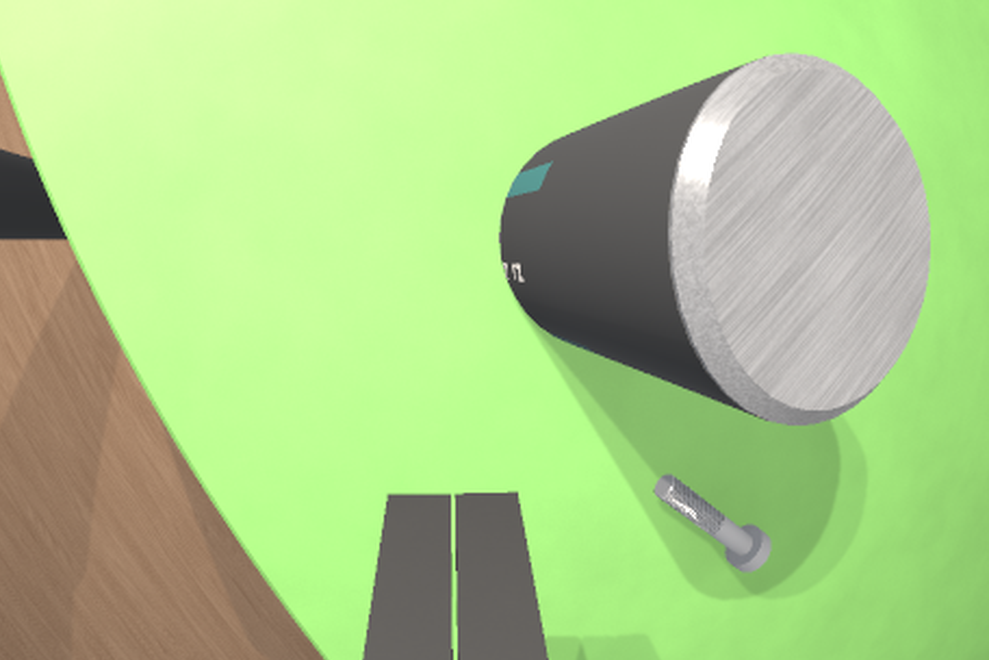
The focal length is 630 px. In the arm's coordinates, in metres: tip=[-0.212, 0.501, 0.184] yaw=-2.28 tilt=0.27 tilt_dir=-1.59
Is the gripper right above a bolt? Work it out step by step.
Bolt: at (740, 543)
Where the gripper would land: (391, 401)
Gap right in the image ≈ 0.135 m
Gap up in the image ≈ -0.068 m
Image right, in the arm's axes = (cos(yaw), sin(yaw)) = (cos(-2.28), sin(-2.28)) = (-0.651, -0.759)
Image up, in the arm's axes = (-sin(yaw), cos(yaw)) = (0.759, -0.651)
Move = gap right × image right + gap up × image up = 0.135 × (-0.651, -0.759) + (-0.068) × (0.759, -0.651) = (-0.139, -0.058) m
New position = tip + move = (-0.212, 0.501) + (-0.139, -0.058) = (-0.351, 0.443) m
Distance to move = √((-0.139)² + (-0.058)²) = 0.151 m
Lined up (within 0.02 m)? 0.151 ≥ 0.02, so no
